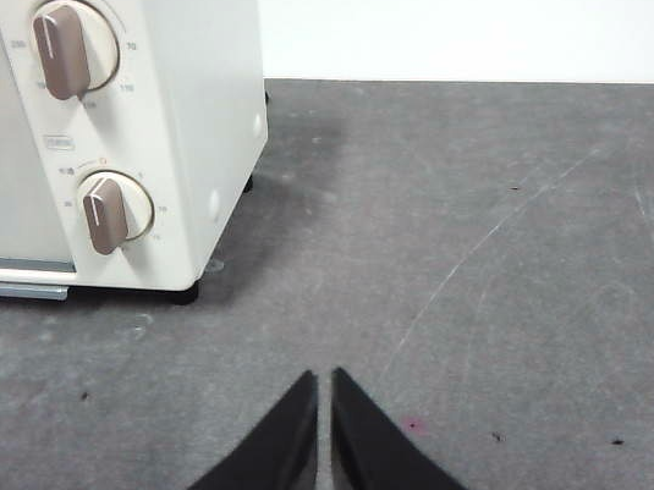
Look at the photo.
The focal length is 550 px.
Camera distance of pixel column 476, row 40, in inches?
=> 26.0
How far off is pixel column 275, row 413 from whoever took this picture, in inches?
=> 3.8
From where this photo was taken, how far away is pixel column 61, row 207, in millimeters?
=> 270
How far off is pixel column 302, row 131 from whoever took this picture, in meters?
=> 0.557
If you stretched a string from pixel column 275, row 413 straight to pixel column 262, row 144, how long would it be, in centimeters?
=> 36.2
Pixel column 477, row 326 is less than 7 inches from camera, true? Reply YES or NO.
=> NO
